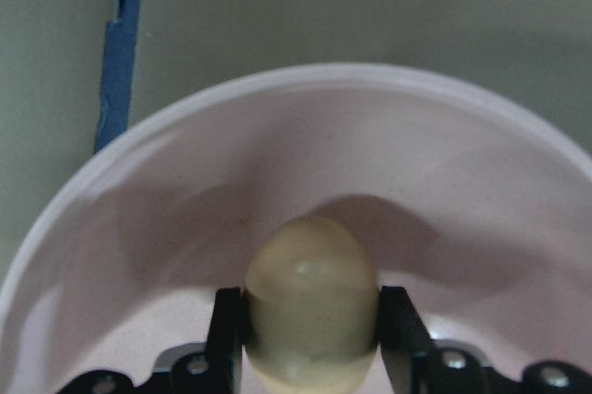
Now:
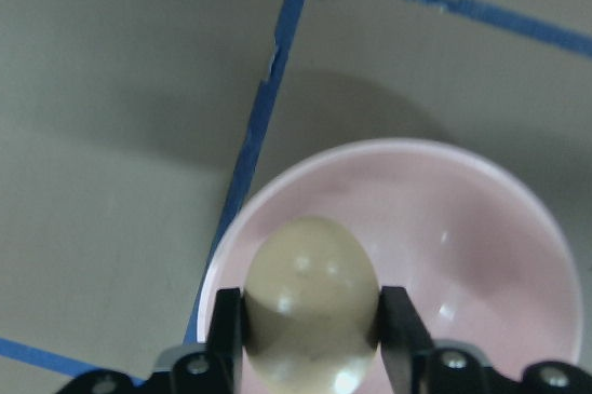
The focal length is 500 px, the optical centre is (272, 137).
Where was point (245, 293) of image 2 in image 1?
moved
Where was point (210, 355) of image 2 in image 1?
on the gripper
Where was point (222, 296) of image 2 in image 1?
on the gripper
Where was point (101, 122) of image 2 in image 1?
out of view
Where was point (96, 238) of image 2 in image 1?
out of view
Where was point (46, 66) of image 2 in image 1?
out of view
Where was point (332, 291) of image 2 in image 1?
moved
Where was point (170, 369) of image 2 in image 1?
on the gripper
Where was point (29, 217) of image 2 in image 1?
out of view
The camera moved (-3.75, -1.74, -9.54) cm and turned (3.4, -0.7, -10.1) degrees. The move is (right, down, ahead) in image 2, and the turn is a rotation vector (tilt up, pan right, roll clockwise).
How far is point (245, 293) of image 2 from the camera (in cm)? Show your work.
Match in image 1: it moved, so can't triangulate
Depth by eye ≈ 15.5 cm
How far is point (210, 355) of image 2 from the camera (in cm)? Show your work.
Match in image 1: it moves with the camera, so can't triangulate
Depth by eye ≈ 11.7 cm
